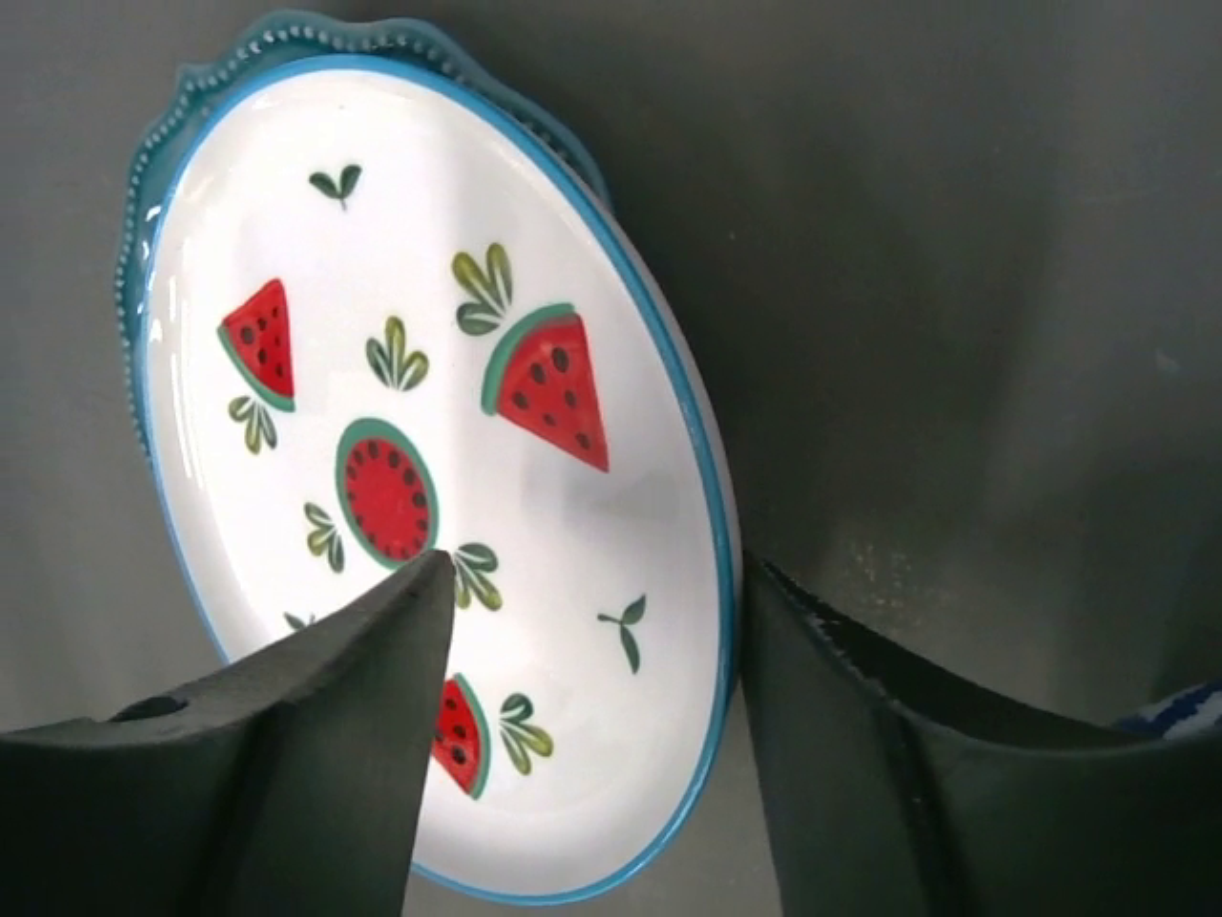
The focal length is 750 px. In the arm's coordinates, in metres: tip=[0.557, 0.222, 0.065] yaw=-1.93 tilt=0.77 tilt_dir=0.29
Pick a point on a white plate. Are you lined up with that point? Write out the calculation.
White plate: at (409, 348)
Going straight down, the gripper lands at: (609, 554)
Error right in the picture: about -0.058 m
Error up in the picture: about 0.037 m
Picture right, in the arm's axes = (cos(yaw), sin(yaw)) = (cos(-1.93), sin(-1.93)) = (-0.352, -0.936)
Picture up, in the arm's axes = (-sin(yaw), cos(yaw)) = (0.936, -0.352)
Move = error right * picture right + error up * picture up = -0.058 * (-0.352, -0.936) + 0.037 * (0.936, -0.352) = (0.055, 0.041) m
Target = tip + move = (0.557, 0.222) + (0.055, 0.041) = (0.612, 0.263) m
Distance to move = sqrt(0.055^2 + 0.041^2) = 0.069 m
Lined up (within 0.02 m)? 0.069 >= 0.02, so no
